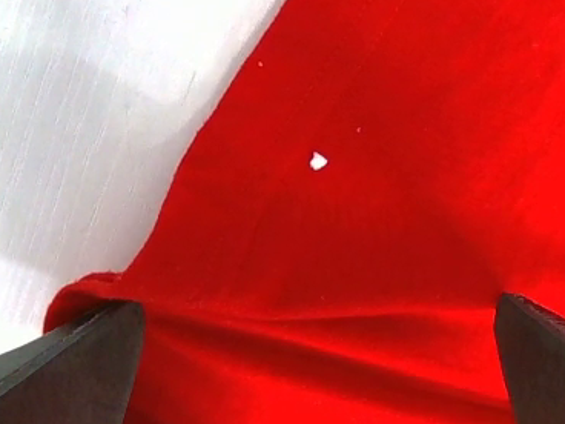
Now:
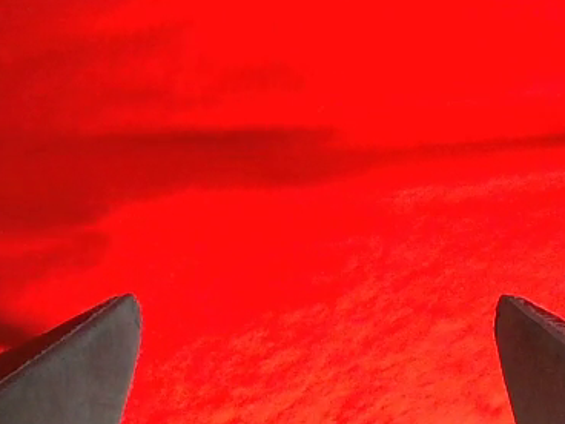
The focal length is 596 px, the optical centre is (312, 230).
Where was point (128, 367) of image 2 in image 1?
on the gripper
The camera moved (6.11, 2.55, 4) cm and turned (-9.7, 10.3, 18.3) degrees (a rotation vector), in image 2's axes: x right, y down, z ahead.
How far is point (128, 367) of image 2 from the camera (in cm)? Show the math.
In image 1: it moves with the camera, so can't triangulate
Depth by eye: about 13.9 cm
